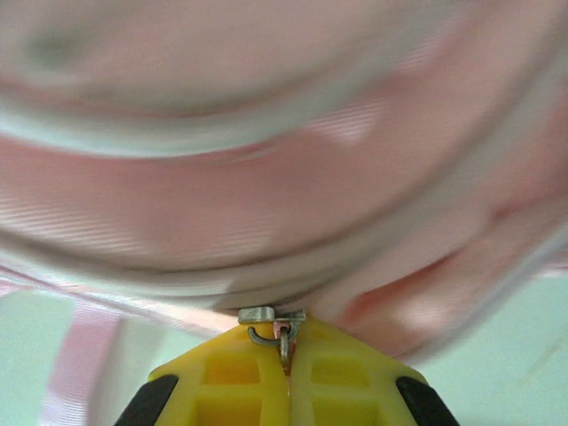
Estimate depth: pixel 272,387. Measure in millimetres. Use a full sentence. The estimated depth of pixel 272,387 from the camera is 60 millimetres.
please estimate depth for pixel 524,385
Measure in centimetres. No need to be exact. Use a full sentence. Pixel 524,385 has a depth from the camera of 18 centimetres.
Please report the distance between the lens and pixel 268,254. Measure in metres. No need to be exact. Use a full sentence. The depth of pixel 268,254 is 0.09 metres.
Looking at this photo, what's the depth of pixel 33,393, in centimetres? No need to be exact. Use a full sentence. From the lens, pixel 33,393 is about 18 centimetres away.
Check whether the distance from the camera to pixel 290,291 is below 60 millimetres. No.
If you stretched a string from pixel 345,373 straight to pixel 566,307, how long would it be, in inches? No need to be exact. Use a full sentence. The distance from pixel 345,373 to pixel 566,307 is 7 inches.
